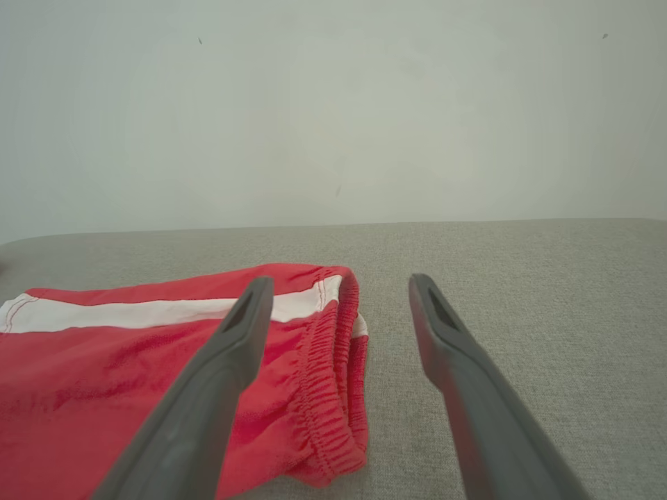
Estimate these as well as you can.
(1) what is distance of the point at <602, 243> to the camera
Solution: 33.7 cm
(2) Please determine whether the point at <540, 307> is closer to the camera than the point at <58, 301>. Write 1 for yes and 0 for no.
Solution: 1
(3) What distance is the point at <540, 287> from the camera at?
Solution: 27.6 cm
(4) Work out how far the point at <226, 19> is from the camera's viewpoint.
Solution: 54.1 cm
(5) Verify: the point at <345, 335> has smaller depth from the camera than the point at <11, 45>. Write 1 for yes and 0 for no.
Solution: 1
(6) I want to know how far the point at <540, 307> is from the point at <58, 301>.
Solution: 40.1 cm
